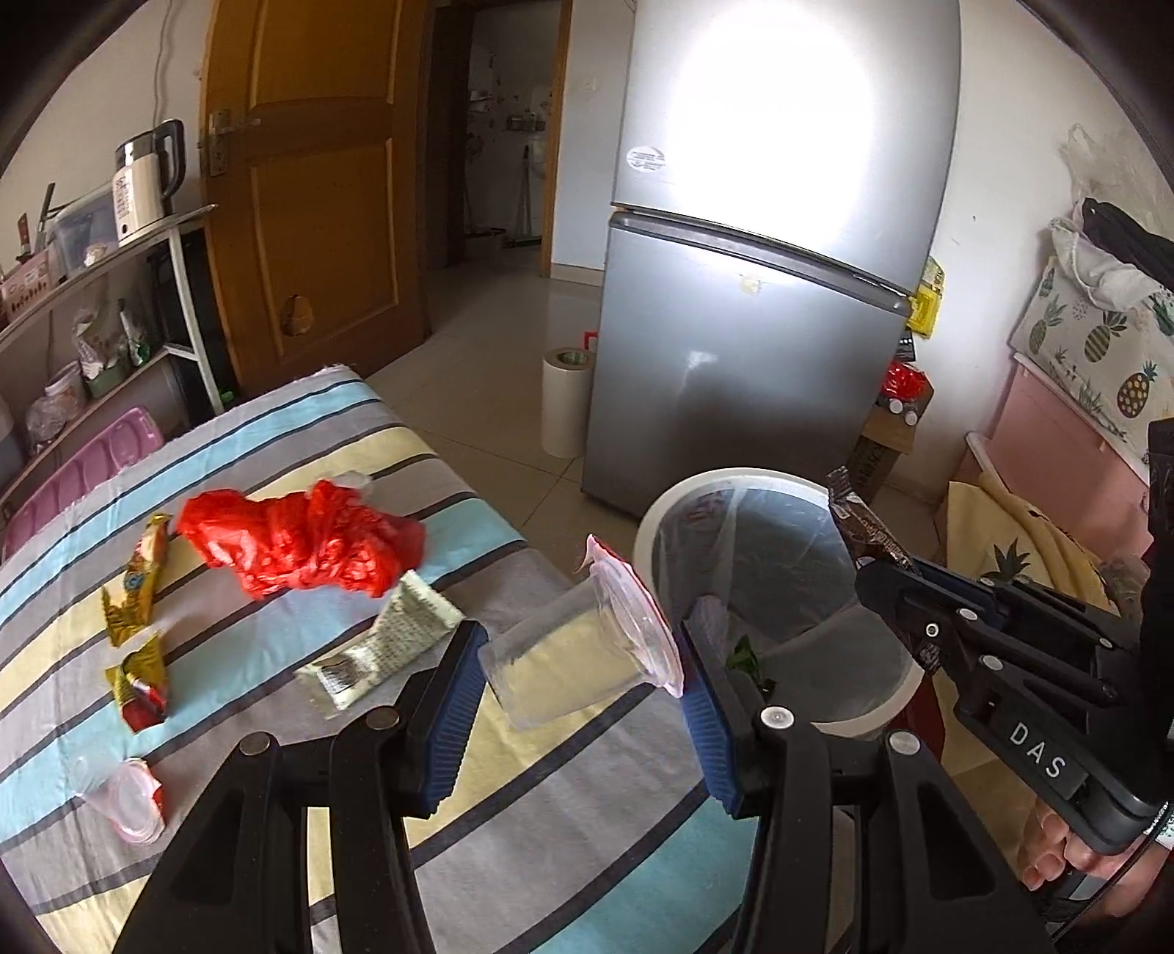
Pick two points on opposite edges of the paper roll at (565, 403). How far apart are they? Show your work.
Physical size ~ 27.1 cm
Edges: (562, 457), (569, 347)
Apparent size = sqrt((569 - 562)**2 + (457 - 347)**2) = 110 px
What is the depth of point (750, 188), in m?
0.473
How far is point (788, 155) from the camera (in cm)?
41.4
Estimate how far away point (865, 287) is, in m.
0.491
